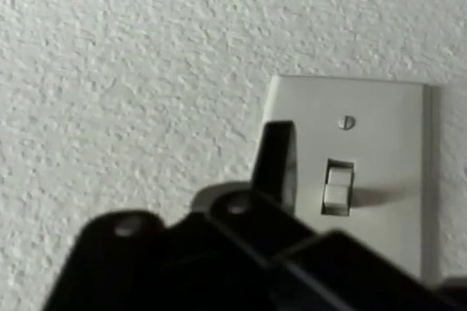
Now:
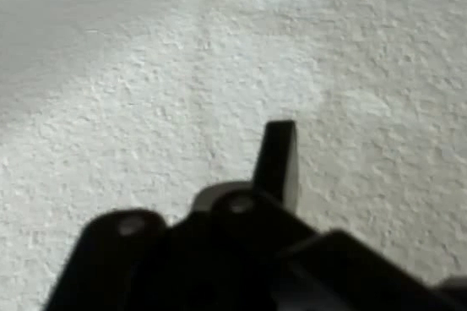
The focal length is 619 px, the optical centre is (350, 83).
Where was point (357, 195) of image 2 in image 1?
[159, 94]
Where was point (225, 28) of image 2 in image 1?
out of view
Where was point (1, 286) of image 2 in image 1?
out of view
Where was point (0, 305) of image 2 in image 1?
out of view
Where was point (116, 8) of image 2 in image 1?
out of view
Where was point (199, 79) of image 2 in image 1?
out of view
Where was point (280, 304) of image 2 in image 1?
on the gripper
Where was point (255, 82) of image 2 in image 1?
out of view
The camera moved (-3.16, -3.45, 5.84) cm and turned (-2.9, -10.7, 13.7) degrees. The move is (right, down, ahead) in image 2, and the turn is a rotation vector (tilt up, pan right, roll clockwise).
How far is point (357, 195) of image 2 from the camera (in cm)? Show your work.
Match in image 1: (159, 94)
Lens distortion: small
Corrected for the turn = (159, 94) rotated by (2.9, 10.7, -13.7) degrees = (283, 93)
Parallax in y = 93 − 195 = -102 px
Pixels from centre = 93 − 83 = 10 px
Depth = (focal length × move down − pixels from centre × move ahead) / parallax = (619 × (-3.45) − 10 × 5.84) / (-102) = (-2135.55 − 58.4) / (-102) = -2193.95 / (-102) = 21.5 cm
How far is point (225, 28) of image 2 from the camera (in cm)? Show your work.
Match in image 1: out of view, so can't triangulate
Depth by eye ≈ 29.1 cm
